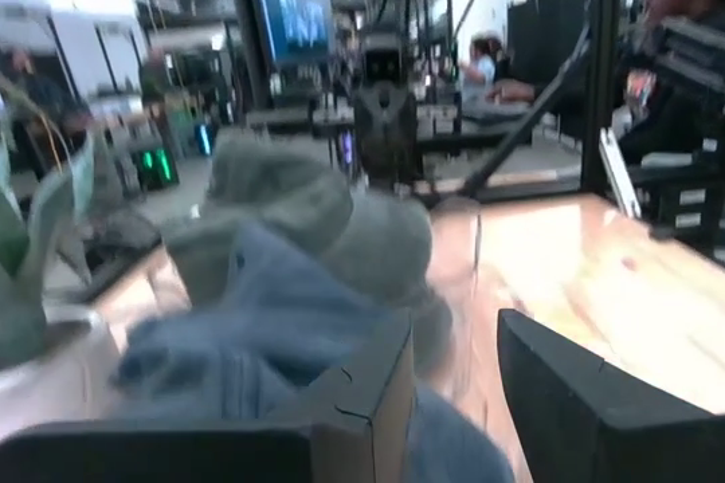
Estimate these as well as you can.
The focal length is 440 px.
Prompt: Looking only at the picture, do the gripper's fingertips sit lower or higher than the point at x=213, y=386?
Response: higher

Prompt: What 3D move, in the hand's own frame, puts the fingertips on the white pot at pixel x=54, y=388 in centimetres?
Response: left by 25.0 centimetres, down by 13.5 centimetres, forward by 14.3 centimetres

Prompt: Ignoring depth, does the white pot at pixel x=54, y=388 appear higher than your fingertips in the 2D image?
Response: no

